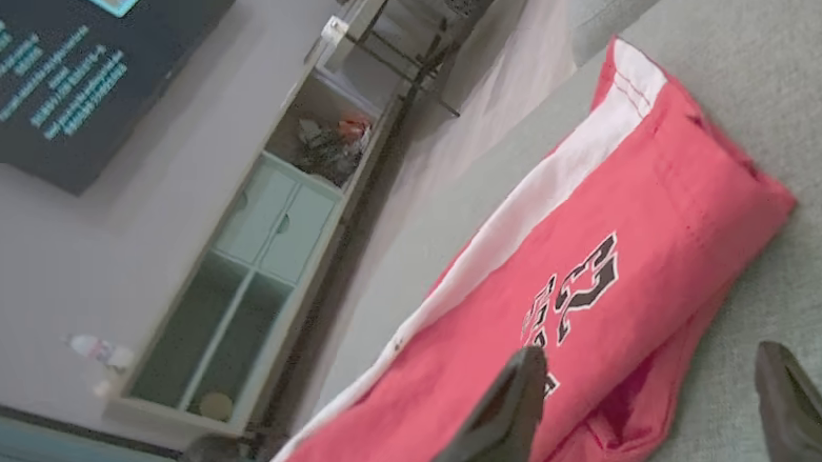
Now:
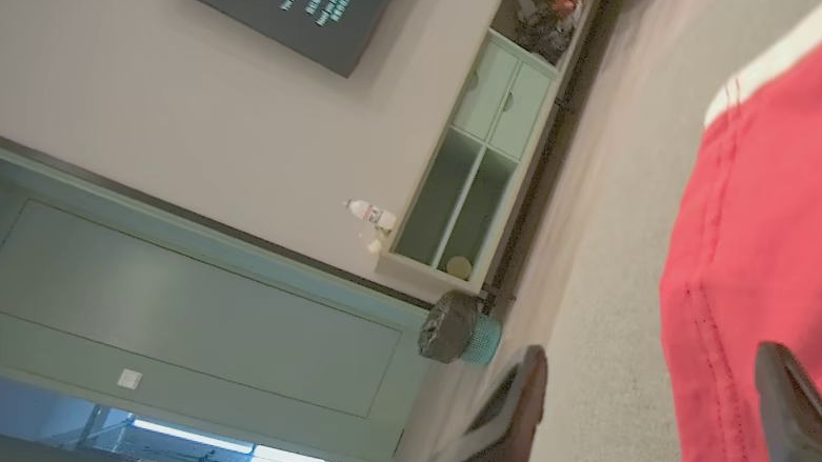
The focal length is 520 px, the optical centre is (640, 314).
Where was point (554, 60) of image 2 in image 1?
[339, 182]
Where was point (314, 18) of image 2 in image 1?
[40, 130]
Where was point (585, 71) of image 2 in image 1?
[376, 191]
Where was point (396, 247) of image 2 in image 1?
[131, 389]
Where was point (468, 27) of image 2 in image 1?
[240, 146]
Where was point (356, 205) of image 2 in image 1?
[79, 341]
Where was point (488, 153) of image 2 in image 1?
[258, 277]
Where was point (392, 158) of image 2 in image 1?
[132, 284]
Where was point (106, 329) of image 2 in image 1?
out of view
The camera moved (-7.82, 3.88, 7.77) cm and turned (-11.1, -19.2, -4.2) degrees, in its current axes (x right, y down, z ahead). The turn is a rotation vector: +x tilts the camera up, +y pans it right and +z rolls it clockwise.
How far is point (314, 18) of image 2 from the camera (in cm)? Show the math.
In image 1: (40, 130)
Lens distortion: too large to triangulate
Estimated depth ~ 202.9 cm
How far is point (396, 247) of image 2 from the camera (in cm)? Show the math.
In image 1: (131, 389)
Lens distortion: too large to triangulate
Estimated depth ~ 195.5 cm
